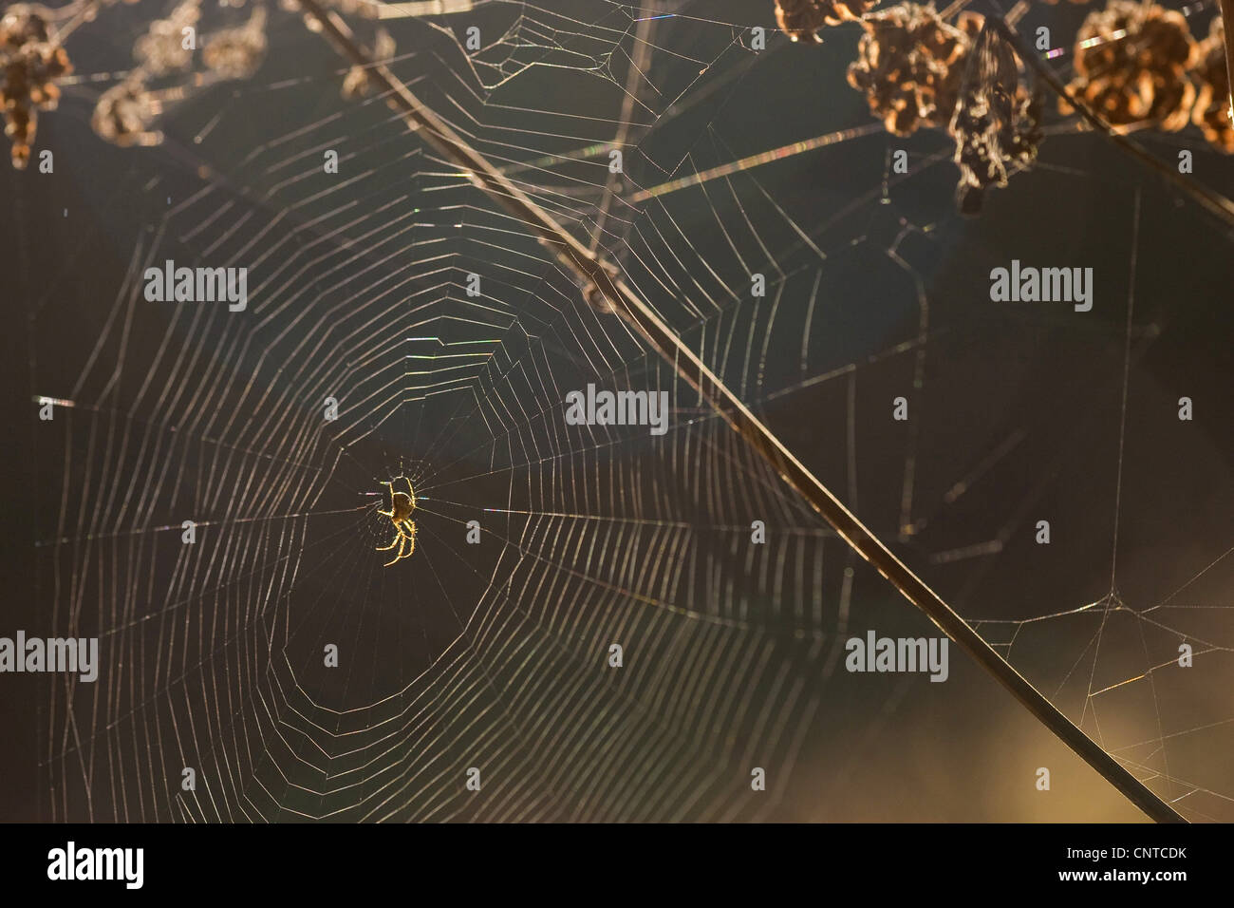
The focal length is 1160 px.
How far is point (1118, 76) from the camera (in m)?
0.189
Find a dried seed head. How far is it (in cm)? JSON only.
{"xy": [994, 122], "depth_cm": 18.6}
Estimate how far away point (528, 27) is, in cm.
27.5
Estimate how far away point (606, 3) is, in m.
0.269
